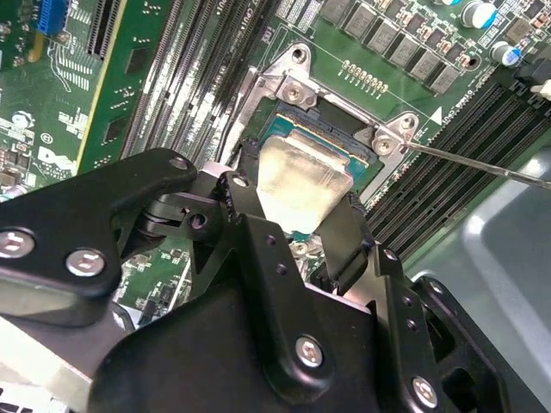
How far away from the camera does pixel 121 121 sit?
136 mm

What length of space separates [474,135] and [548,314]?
0.077 metres

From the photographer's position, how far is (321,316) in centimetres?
8.1

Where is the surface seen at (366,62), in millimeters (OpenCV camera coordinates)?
(37, -56, 134)

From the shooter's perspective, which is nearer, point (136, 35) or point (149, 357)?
point (149, 357)

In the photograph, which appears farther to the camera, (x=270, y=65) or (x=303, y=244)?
(x=303, y=244)

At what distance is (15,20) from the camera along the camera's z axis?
10.7 cm

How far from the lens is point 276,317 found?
6.5cm

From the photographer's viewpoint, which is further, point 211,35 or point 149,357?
point 211,35

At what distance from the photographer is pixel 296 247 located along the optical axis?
0.185 metres

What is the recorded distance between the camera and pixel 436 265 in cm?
18.6

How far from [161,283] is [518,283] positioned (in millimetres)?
188

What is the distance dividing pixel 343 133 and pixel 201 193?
0.074 meters

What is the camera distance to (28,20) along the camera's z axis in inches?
4.46

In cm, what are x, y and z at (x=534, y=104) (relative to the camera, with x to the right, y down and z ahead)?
(10.1, -3.9, 13.0)

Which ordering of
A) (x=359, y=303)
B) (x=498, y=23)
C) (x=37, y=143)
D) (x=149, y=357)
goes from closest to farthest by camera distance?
(x=149, y=357) → (x=359, y=303) → (x=498, y=23) → (x=37, y=143)

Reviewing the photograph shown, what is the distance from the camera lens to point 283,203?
152 millimetres

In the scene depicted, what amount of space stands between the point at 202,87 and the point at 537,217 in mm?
156

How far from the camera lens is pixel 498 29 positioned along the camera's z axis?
12.7cm

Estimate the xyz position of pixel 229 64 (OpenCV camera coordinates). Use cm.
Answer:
(-1.8, -5.6, 13.5)

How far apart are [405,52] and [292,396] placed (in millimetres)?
123

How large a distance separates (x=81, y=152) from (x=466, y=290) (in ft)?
0.584

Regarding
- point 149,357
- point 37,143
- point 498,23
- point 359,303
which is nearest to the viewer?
point 149,357
